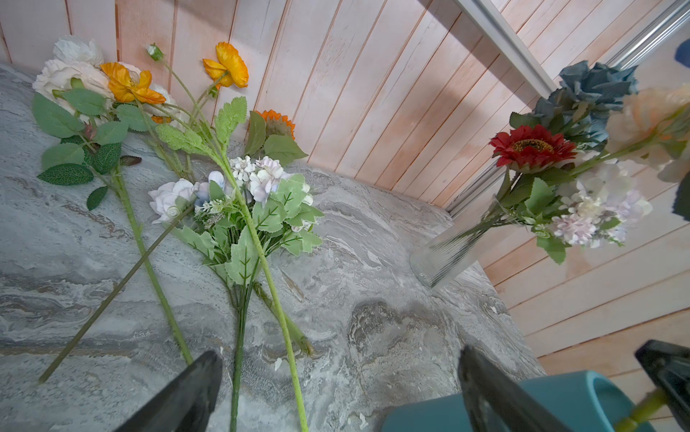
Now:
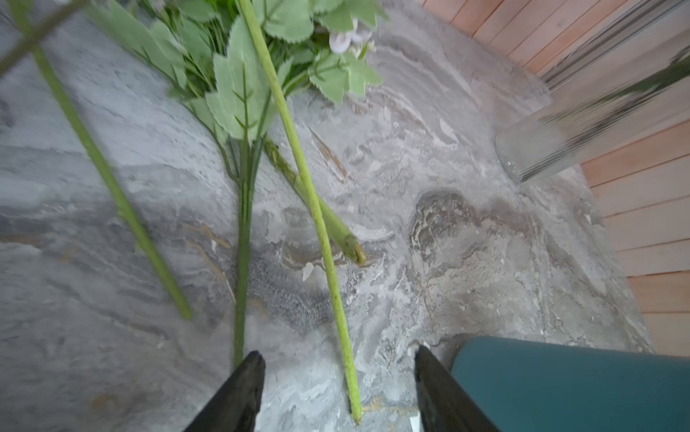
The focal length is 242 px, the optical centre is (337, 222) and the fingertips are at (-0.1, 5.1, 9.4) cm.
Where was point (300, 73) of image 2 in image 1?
[275, 243]
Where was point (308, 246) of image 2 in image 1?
[278, 346]
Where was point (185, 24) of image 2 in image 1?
[218, 230]
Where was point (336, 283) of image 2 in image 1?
[295, 371]
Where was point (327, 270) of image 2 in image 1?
[290, 362]
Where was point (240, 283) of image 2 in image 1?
[236, 374]
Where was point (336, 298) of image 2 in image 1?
[295, 378]
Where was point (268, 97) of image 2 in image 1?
[257, 259]
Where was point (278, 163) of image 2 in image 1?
[261, 294]
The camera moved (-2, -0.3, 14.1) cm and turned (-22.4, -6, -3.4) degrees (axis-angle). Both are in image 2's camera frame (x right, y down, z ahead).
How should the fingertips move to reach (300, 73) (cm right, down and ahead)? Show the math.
Match in image 1: (275, 243)
Lens distortion: small, but non-square pixels can throw off triangulation
Depth ≈ 18.6 cm
Right of the camera ≈ -2.9 cm
Down from the camera ≈ -10.7 cm
From the fingertips = (right, down, depth) - fingertips = (-2.9, -10.7, 18.6) - (-0.1, 5.1, 9.4) = (-2.8, -15.8, 9.2) cm
Between the fingers? no
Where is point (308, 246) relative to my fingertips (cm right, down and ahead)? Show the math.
Match in image 1: (278, 346)
Lens distortion: small
With the camera's turn undone = (278, 346) rotated by (22.4, 6, 3.4) degrees = (306, 238)
Disparity in y = 238 - 246 = -8 px, too small to triangulate
Depth ≈ 17.6 cm
Right of the camera ≈ -2.2 cm
Down from the camera ≈ 1.6 cm
From the fingertips = (right, down, depth) - fingertips = (-2.2, 1.6, 17.6) - (-0.1, 5.1, 9.4) = (-2.1, -3.5, 8.2) cm
Between the fingers? no
